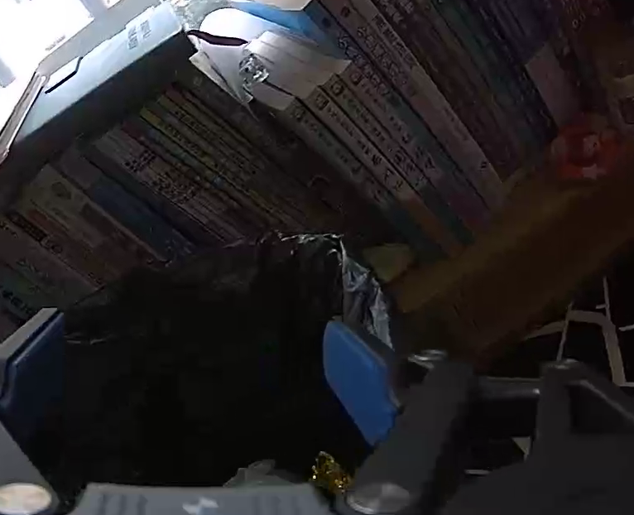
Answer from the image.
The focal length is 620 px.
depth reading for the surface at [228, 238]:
0.453 meters.
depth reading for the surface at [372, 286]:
0.236 meters.
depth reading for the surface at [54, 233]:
0.415 meters.
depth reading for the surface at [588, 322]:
0.432 meters.
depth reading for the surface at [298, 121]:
0.371 meters.
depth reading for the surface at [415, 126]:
0.393 meters.
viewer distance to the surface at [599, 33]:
0.408 meters.
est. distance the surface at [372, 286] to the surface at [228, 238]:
0.234 meters.
